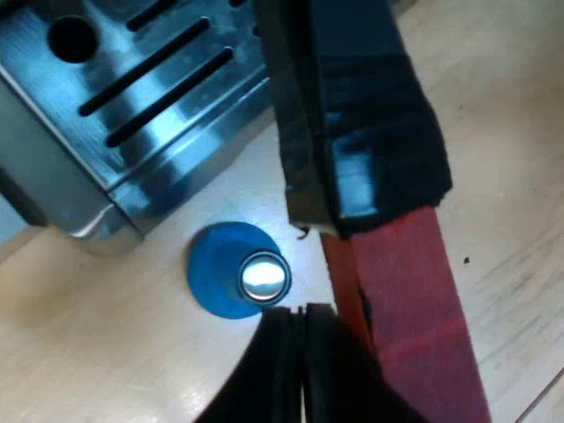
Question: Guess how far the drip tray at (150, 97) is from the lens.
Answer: Approximately 219 millimetres.

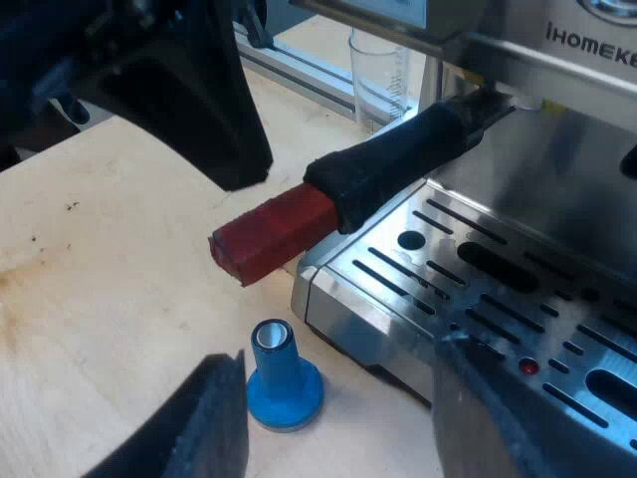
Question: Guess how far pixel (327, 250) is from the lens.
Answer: Approximately 416 millimetres.

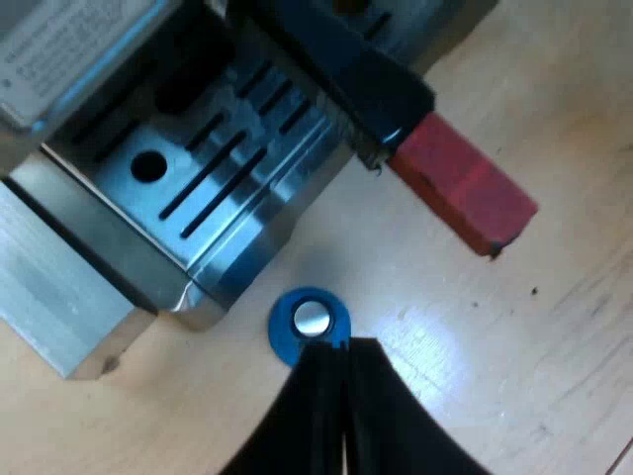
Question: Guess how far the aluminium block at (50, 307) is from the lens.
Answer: Approximately 314 millimetres.

